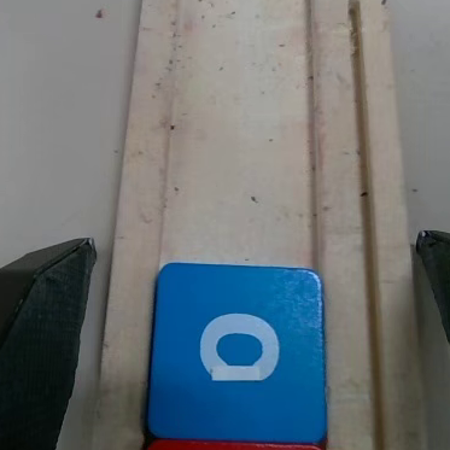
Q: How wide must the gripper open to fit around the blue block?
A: 0.032 m
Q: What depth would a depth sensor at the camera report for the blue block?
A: 0.088 m
